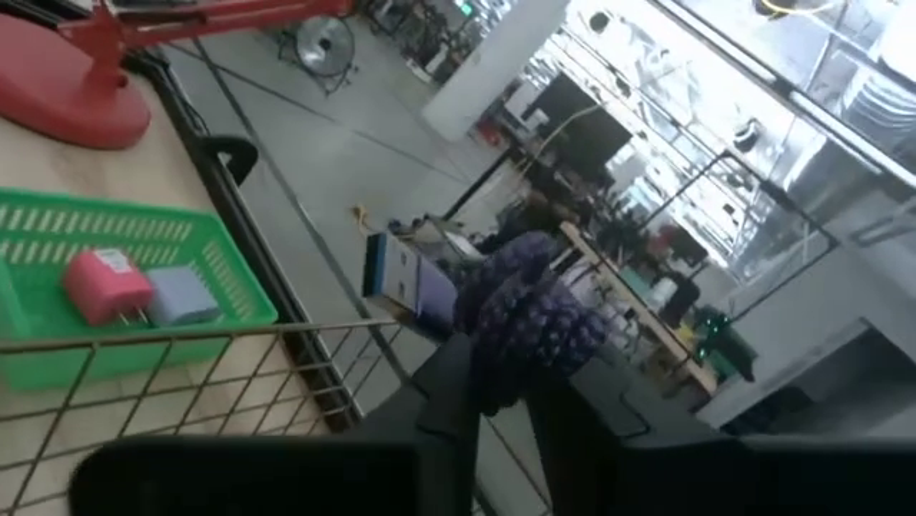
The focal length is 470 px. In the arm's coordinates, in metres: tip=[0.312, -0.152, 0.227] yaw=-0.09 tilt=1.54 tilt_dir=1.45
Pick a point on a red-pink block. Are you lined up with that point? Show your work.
Red-pink block: pixel (105, 281)
Going straight down, the gripper lands: below the image
Offset right in the image ~ -0.123 m
Offset up in the image ~ 0.174 m
Image right, in the arm's axes = (cos(yaw), sin(yaw)) = (cos(-0.09), sin(-0.09)) = (0.996, -0.090)
Image up, in the arm's axes = (-sin(yaw), cos(yaw)) = (0.090, 0.996)
Move = offset right * image right + offset up * image up = -0.123 * (0.996, -0.090) + 0.174 * (0.090, 0.996) = (-0.107, 0.184) m
Goal = tip + move = (0.312, -0.152) + (-0.107, 0.184) = (0.205, 0.032) m
Length of the move = sqrt((-0.107)**2 + 0.184**2) = 0.213 m
Lined up (within 0.02 m)? 0.213 >= 0.02, so no
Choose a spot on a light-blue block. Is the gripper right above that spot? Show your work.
Light-blue block: pixel (181, 295)
Going straight down, the gripper lands: below the image
Offset right in the image ~ -0.087 m
Offset up in the image ~ 0.205 m
Image right, in the arm's axes = (cos(yaw), sin(yaw)) = (cos(-0.09), sin(-0.09)) = (0.996, -0.090)
Image up, in the arm's axes = (-sin(yaw), cos(yaw)) = (0.090, 0.996)
Move = offset right * image right + offset up * image up = -0.087 * (0.996, -0.090) + 0.205 * (0.090, 0.996) = (-0.068, 0.212) m
Goal = tip + move = (0.312, -0.152) + (-0.068, 0.212) = (0.244, 0.060) m
Length of the move = sqrt((-0.068)**2 + 0.212**2) = 0.223 m
Lined up (within 0.02 m)? 0.223 >= 0.02, so no
